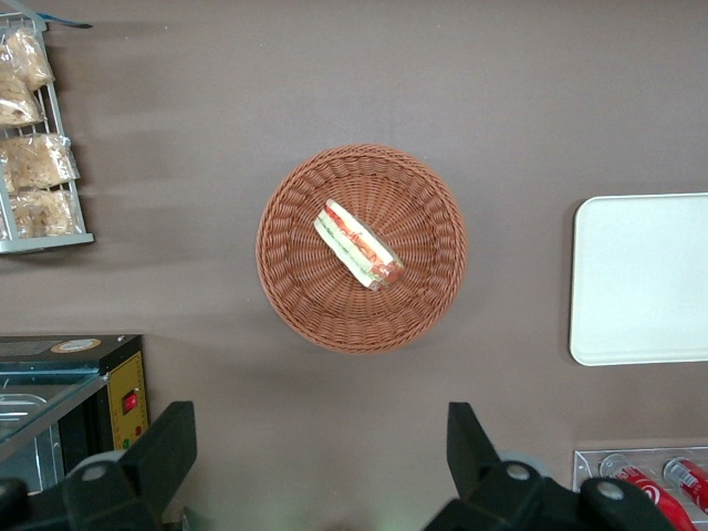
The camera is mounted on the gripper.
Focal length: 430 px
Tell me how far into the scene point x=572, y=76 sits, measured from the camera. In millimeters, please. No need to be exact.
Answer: I'd estimate 590 millimetres.
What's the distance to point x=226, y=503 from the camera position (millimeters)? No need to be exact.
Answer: 679 millimetres, roughly.
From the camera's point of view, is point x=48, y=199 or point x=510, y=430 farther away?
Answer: I'd go with point x=510, y=430.
